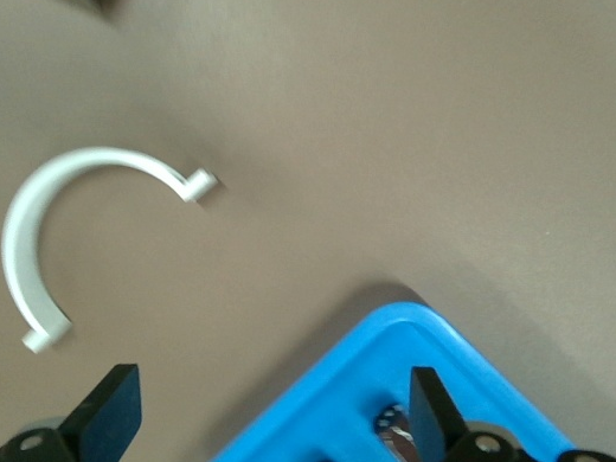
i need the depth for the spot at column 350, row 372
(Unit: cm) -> 36.2
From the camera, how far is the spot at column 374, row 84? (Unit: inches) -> 13.1
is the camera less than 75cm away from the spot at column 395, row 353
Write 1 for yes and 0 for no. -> 1
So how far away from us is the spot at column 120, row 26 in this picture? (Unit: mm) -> 338
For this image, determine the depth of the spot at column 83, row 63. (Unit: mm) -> 344
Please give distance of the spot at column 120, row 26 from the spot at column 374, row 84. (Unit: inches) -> 7.7
